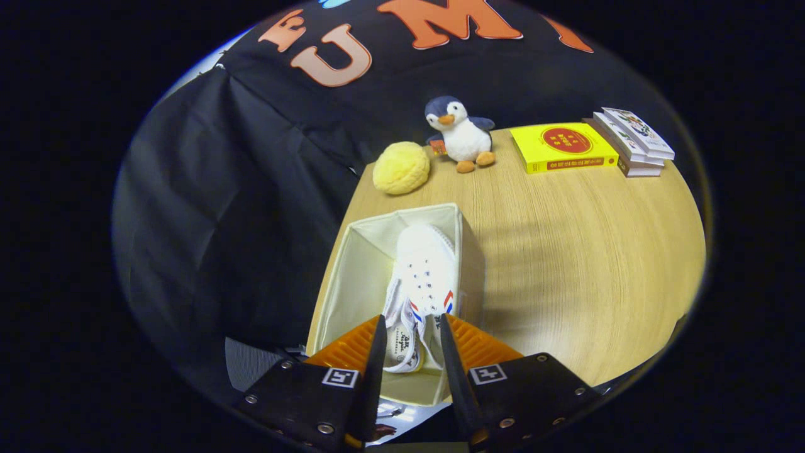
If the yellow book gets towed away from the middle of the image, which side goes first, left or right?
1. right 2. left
1. right
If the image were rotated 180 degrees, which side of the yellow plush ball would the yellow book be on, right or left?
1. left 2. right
1. left
